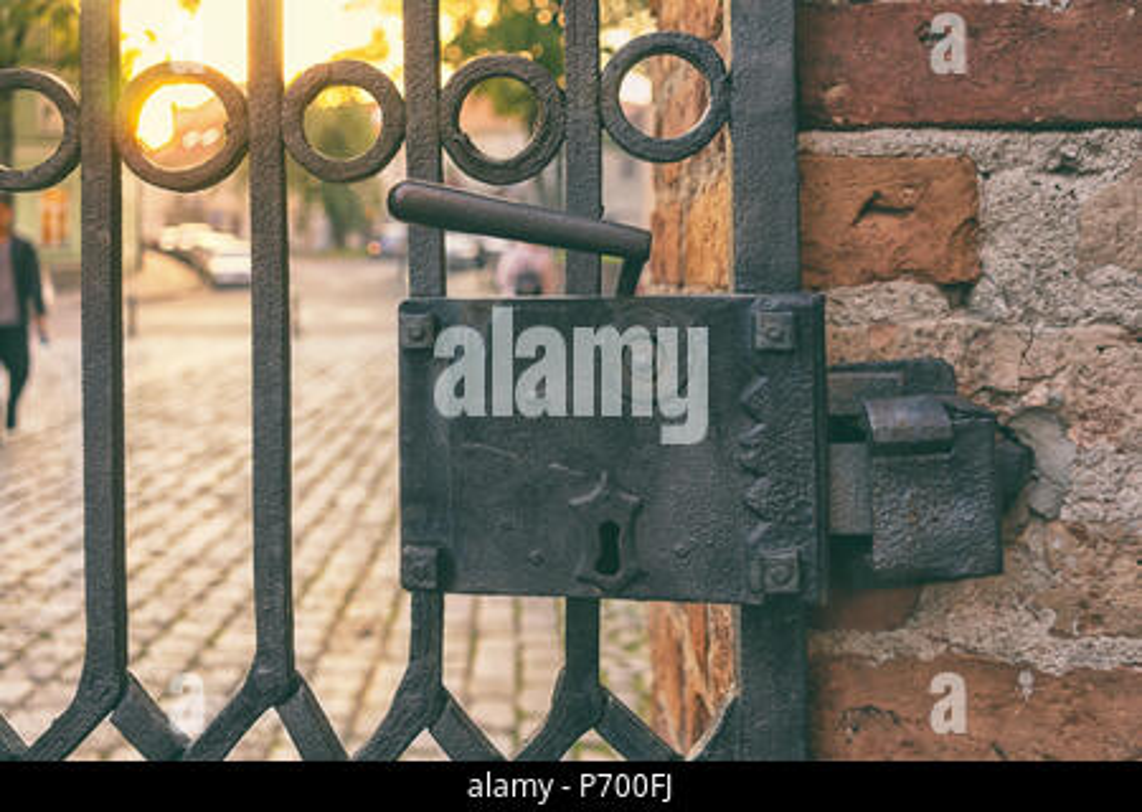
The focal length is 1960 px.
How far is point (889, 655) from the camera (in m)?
1.20
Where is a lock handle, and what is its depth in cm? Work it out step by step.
Position in the image: (521, 224)
Edges: (389, 194), (648, 255)
Apparent span = √((648 − 389)² + (255 − 194)²) = 266 px
Actual span ≈ 15.2 cm
Depth = focal length × actual span / apparent span = 1960 × 15.2 / 266 = 112.0 cm
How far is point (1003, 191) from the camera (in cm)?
119.3
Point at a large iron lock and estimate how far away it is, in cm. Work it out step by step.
Position in the image: (661, 468)
Edges: (402, 392), (1001, 503)
Apparent span = √((1001 − 402)² + (503 − 392)²) = 609 px
Actual span ≈ 35.6 cm
Depth = focal length × actual span / apparent span = 1960 × 35.6 / 609 = 114.6 cm
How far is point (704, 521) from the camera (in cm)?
114.6
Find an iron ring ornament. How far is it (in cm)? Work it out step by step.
Position in the image: (204, 168)
Edges: (123, 97), (244, 156)
Apparent span = √((244 − 123)² + (156 − 97)²) = 135 px
Actual span ≈ 8.1 cm
Depth = focal length × actual span / apparent span = 1960 × 8.1 / 135 = 117.6 cm
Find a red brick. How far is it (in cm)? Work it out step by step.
Position in the image: (889, 219)
Edges: (803, 219), (978, 219)
Apparent span = 978 − 803 = 175 px
Actual span ≈ 10.7 cm
Depth = focal length × actual span / apparent span = 1960 × 10.7 / 175 = 119.8 cm
